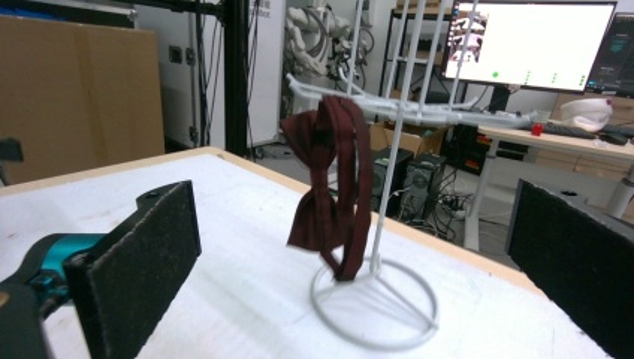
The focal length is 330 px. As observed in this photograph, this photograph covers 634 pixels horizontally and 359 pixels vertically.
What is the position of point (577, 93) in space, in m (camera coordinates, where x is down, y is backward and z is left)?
(-0.373, -1.409, -1.140)

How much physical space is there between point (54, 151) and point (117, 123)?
12.90 inches

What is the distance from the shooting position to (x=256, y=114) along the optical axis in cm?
269.1

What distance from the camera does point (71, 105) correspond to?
163.5cm

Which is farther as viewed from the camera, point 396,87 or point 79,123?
point 396,87

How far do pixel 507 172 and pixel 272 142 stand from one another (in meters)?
1.956

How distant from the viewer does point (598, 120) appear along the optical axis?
4.644 feet

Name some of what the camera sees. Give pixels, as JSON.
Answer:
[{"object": "dark red bow tie", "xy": [329, 186]}]

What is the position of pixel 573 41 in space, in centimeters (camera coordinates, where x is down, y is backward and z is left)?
(-57.9, -135.6, -107.8)

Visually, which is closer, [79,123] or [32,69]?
[32,69]

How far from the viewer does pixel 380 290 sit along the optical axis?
36.3 cm

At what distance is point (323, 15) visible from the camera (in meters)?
3.073

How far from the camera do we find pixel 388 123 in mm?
2981

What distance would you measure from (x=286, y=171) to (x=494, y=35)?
160.1cm

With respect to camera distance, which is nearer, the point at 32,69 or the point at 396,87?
the point at 32,69

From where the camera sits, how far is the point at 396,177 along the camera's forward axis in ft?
5.805

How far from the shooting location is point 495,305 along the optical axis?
0.354 metres

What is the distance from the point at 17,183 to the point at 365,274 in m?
1.921
